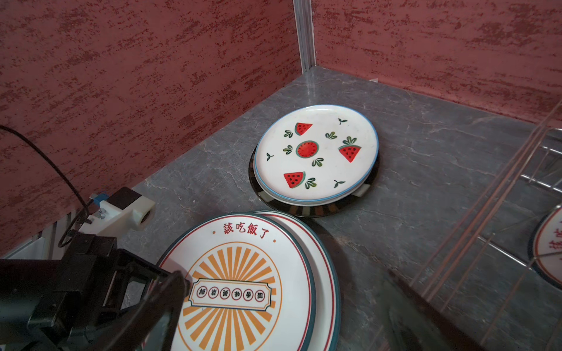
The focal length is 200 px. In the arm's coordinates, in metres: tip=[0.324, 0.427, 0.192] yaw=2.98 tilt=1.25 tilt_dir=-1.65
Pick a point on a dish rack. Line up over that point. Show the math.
Dish rack: at (445, 277)
Spot straight below the gripper: (313, 333)
Offset right in the image ~ 0.150 m
Offset up in the image ~ 0.047 m
Image right, in the arm's axes = (cos(yaw), sin(yaw)) = (cos(2.98), sin(2.98)) = (-0.987, 0.161)
Image up, in the arm's axes = (-sin(yaw), cos(yaw)) = (-0.161, -0.987)
Move = offset right * image right + offset up * image up = 0.150 * (-0.987, 0.161) + 0.047 * (-0.161, -0.987) = (-0.156, -0.022) m
Target = tip + move = (0.324, 0.427) + (-0.156, -0.022) = (0.168, 0.405) m
Distance to move = sqrt((-0.156)**2 + (-0.022)**2) = 0.158 m
Lined up before moving (within 0.02 m)? 0.158 >= 0.02, so no
